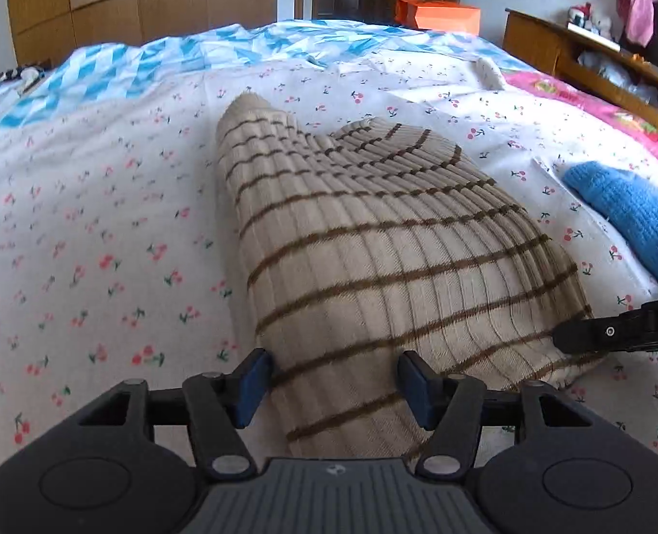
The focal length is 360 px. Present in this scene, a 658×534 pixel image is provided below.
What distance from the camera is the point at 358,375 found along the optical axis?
0.448ft

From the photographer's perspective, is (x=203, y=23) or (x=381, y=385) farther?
(x=203, y=23)

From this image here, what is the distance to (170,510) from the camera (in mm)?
44

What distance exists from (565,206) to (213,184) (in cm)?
30.3

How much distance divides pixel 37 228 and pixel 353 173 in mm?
285

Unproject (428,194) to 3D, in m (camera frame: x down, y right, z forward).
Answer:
(-0.045, 0.061, 0.212)

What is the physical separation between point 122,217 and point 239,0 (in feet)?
7.147

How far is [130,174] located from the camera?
1.001 ft

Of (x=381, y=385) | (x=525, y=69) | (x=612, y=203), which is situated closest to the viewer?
(x=381, y=385)

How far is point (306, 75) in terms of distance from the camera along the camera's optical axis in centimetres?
41.4

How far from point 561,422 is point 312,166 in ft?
0.650

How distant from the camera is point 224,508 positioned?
0.153 ft

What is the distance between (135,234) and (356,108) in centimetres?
28.1

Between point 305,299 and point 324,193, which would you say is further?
point 324,193

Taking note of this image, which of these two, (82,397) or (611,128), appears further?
(611,128)

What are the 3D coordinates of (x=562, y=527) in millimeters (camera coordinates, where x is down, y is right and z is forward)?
(41, 37, 36)

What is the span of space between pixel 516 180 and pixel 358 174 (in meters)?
0.170

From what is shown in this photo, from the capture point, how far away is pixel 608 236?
23.3 centimetres

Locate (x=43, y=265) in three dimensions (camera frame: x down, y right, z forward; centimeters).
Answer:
(-0.3, -22.4, 21.6)

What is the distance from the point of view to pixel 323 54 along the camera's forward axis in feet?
2.066

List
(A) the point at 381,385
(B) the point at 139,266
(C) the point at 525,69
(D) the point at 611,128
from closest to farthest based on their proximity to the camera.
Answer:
(A) the point at 381,385, (B) the point at 139,266, (D) the point at 611,128, (C) the point at 525,69

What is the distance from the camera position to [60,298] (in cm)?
19.4

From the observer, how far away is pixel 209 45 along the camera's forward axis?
0.615 meters
